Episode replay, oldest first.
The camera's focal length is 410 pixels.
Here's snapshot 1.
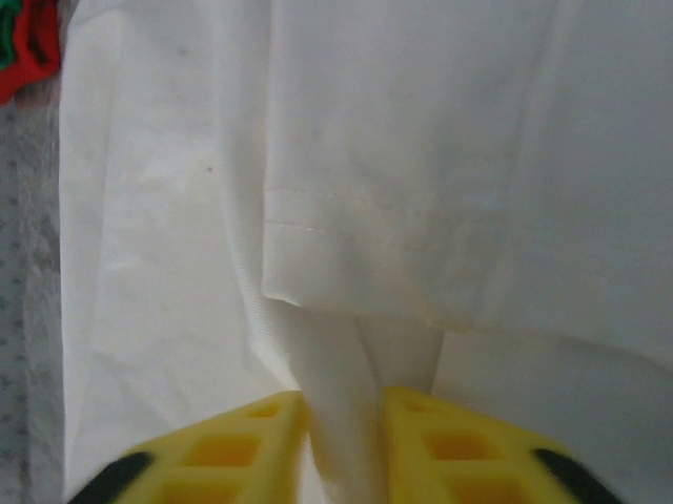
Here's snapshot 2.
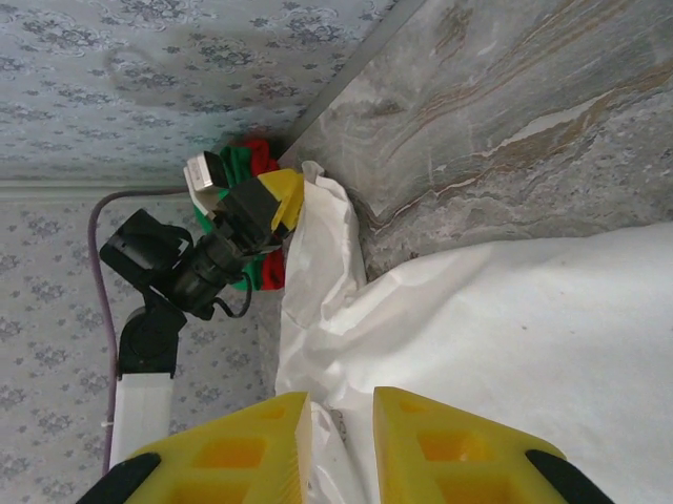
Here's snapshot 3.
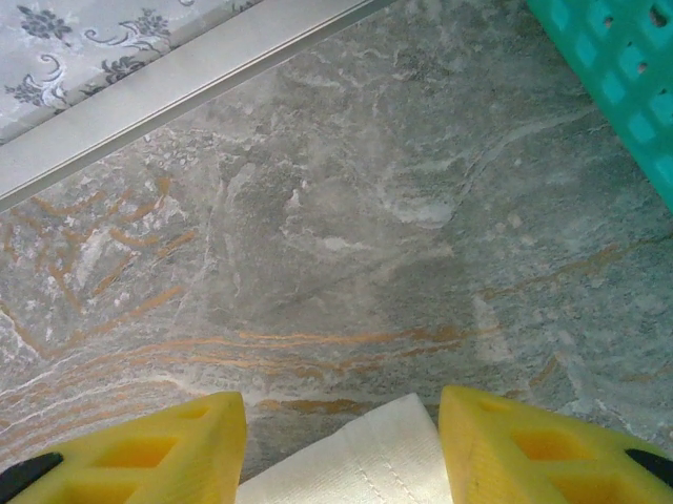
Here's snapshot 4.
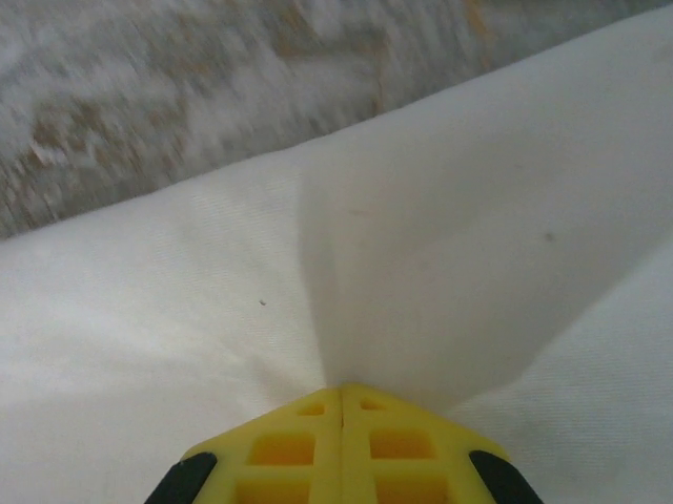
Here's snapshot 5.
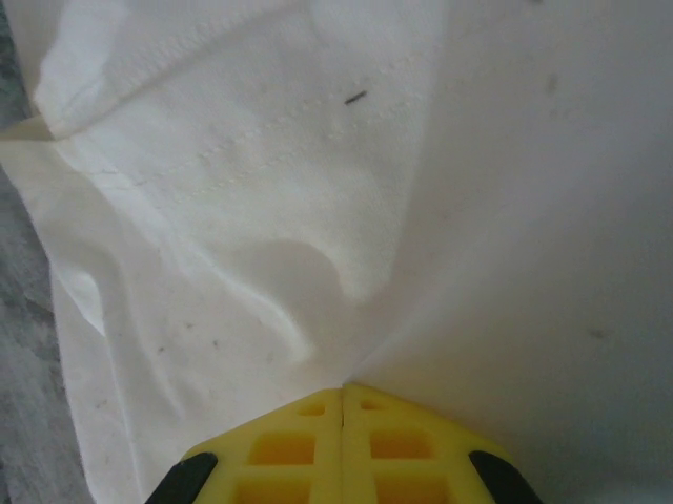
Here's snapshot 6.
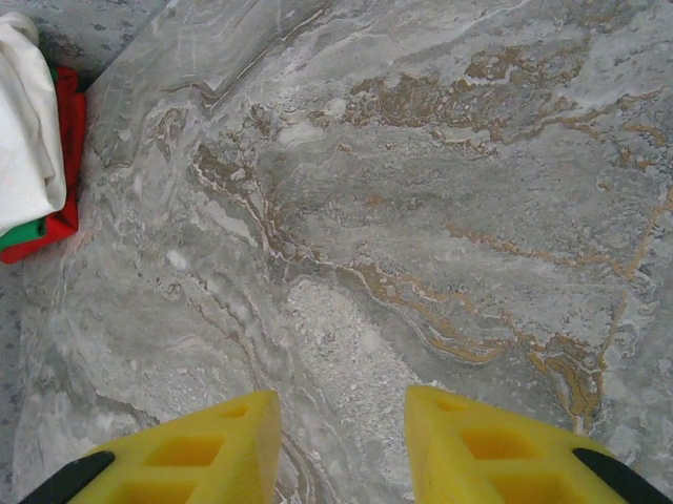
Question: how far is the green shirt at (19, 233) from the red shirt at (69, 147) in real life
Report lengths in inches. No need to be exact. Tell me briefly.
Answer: roughly 5 inches

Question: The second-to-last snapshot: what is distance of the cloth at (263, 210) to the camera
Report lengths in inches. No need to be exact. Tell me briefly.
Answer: About 4 inches from the camera.

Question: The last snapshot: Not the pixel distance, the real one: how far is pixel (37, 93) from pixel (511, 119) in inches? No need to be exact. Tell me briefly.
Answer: Around 19 inches.

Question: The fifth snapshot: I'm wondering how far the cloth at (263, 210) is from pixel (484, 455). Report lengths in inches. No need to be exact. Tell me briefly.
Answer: Estimated: 3 inches.

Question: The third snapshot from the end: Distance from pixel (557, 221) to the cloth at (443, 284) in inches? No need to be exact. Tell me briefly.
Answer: approx 1 inch

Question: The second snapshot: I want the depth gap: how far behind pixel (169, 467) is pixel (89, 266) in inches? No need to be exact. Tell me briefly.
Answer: 27 inches farther.

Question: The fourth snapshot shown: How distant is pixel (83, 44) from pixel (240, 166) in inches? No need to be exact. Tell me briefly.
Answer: About 2 inches.

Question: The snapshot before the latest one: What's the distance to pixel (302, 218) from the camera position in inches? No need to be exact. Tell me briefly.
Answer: Somewhere near 4 inches.

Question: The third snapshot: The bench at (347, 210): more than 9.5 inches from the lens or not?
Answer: No.

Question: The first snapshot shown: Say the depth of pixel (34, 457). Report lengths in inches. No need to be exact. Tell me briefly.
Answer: Close to 21 inches.

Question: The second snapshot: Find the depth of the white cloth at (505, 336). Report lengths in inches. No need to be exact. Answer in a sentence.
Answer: It's about 8 inches away.

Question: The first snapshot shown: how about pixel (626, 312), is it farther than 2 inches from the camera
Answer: Yes.

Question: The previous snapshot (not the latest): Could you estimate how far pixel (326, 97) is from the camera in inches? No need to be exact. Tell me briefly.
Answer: About 4 inches.

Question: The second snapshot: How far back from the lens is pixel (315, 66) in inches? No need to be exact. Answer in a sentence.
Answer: I'd estimate 16 inches.

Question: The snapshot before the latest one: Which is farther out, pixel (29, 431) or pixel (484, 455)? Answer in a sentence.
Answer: The more distant is pixel (29, 431).

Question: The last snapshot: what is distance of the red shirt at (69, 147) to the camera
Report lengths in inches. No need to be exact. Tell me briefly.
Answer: Looks like 19 inches.

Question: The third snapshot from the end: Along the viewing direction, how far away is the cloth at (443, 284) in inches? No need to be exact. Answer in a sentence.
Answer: It's 3 inches away.

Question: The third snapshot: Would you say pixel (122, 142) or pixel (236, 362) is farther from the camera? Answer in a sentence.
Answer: That's pixel (122, 142).

